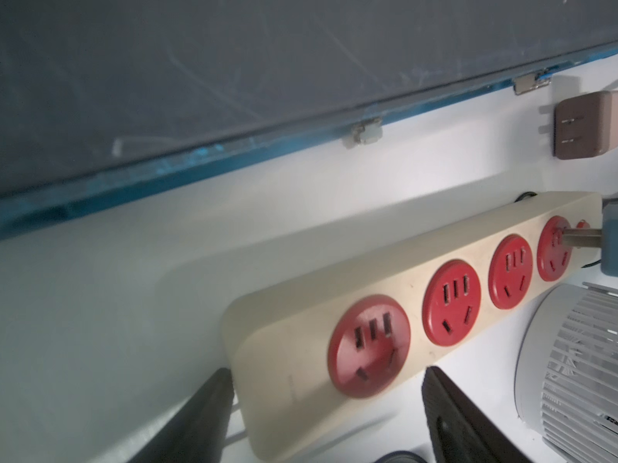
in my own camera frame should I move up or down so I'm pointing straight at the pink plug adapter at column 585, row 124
up
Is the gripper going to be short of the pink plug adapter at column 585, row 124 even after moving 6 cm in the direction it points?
yes
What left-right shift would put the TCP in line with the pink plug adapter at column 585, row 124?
right 18.3 cm
